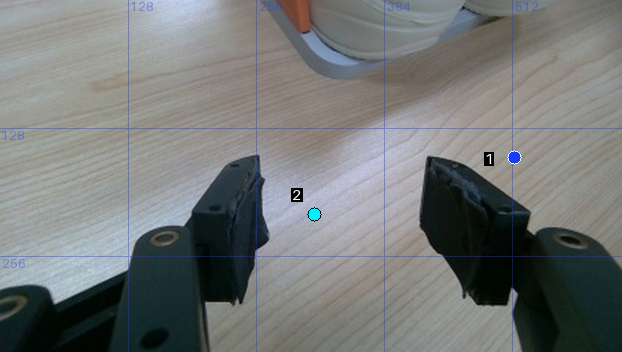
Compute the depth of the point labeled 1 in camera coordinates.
about 0.20 meters
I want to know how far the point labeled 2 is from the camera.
about 0.16 meters
